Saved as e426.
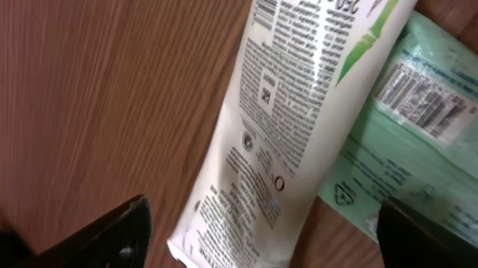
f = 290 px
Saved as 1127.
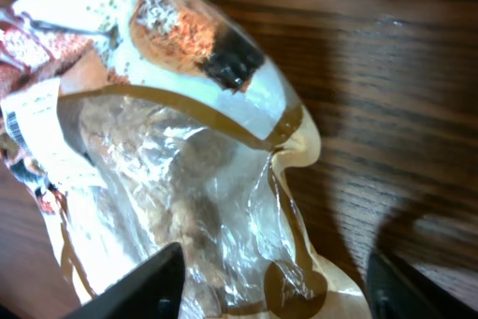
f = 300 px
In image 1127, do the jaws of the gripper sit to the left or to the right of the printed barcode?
right
